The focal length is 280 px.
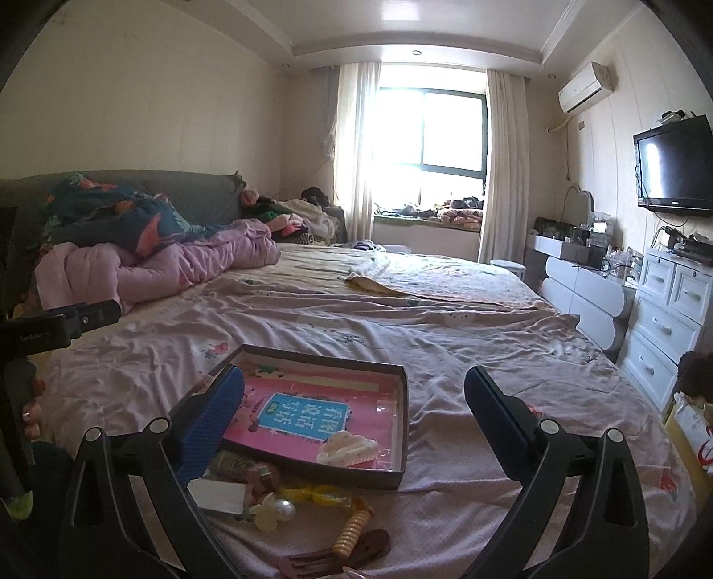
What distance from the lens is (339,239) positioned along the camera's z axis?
9.407 feet

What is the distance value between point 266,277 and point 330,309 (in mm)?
489

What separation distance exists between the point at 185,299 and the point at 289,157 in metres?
2.806

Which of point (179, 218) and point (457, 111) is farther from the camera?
point (457, 111)

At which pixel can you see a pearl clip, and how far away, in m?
(272, 512), 0.190 m

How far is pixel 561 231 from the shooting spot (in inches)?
83.36

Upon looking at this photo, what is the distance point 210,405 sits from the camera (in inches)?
3.05

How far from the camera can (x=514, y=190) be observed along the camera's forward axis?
2.351 m

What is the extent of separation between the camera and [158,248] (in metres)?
0.807

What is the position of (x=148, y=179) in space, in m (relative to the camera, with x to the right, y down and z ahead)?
(-1.402, -0.774, 1.354)

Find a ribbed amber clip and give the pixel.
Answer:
(351, 532)

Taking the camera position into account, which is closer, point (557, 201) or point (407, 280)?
point (407, 280)

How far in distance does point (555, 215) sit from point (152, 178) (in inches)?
147.14

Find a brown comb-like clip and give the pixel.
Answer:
[334,554]

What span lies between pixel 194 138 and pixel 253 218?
0.936 m

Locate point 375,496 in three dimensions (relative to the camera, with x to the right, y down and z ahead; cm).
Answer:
(2.4, 22.3, 23.8)

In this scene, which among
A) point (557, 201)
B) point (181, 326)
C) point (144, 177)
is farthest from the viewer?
point (557, 201)

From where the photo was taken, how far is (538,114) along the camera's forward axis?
2.090 metres

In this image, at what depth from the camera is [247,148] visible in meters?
2.450

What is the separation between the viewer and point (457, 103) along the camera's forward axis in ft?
9.098
